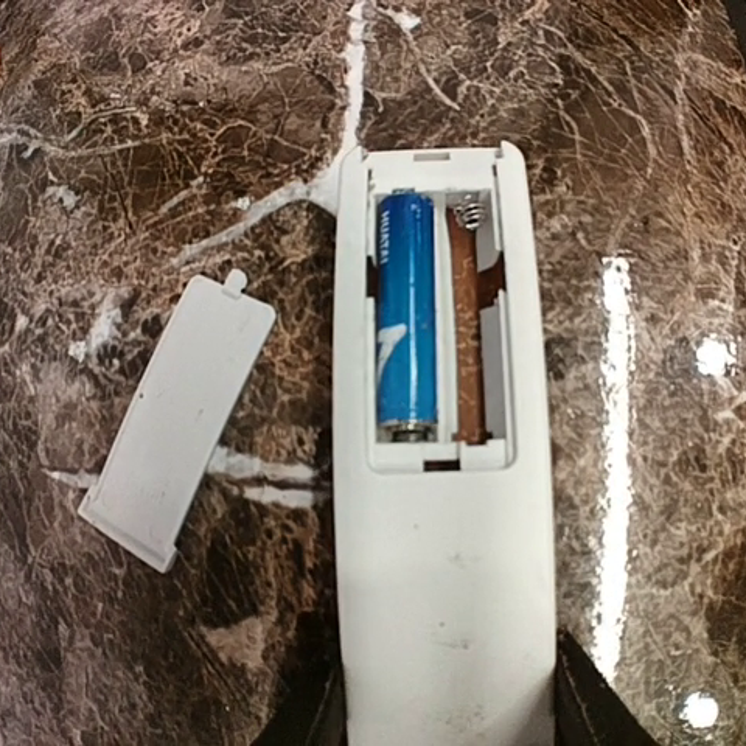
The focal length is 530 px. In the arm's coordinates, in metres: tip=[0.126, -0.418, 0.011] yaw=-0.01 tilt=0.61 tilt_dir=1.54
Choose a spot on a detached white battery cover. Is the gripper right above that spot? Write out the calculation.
Detached white battery cover: pixel (219, 327)
Going straight down, the gripper lands at: (452, 657)
Offset right in the image ≈ -0.050 m
Offset up in the image ≈ 0.067 m
Image right, in the arm's axes = (cos(yaw), sin(yaw)) = (cos(-0.01), sin(-0.01)) = (1.000, -0.010)
Image up, in the arm's axes = (-sin(yaw), cos(yaw)) = (0.010, 1.000)
Move = offset right * image right + offset up * image up = -0.050 * (1.000, -0.010) + 0.067 * (0.010, 1.000) = (-0.049, 0.068) m
Target = tip + move = (0.126, -0.418) + (-0.049, 0.068) = (0.077, -0.350) m
Length of the move = sqrt((-0.049)^2 + 0.068^2) = 0.084 m
Lined up (within 0.02 m)? 0.084 >= 0.02, so no
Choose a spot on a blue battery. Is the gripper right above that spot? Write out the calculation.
Blue battery: pixel (406, 229)
Going straight down, the gripper lands at: (452, 657)
Offset right in the image ≈ -0.008 m
Offset up in the image ≈ 0.079 m
Image right, in the arm's axes = (cos(yaw), sin(yaw)) = (cos(-0.01), sin(-0.01)) = (1.000, -0.010)
Image up, in the arm's axes = (-sin(yaw), cos(yaw)) = (0.010, 1.000)
Move = offset right * image right + offset up * image up = -0.008 * (1.000, -0.010) + 0.079 * (0.010, 1.000) = (-0.007, 0.079) m
Target = tip + move = (0.126, -0.418) + (-0.007, 0.079) = (0.119, -0.339) m
Length of the move = sqrt((-0.007)^2 + 0.079^2) = 0.079 m
Lined up (within 0.02 m)? 0.079 >= 0.02, so no
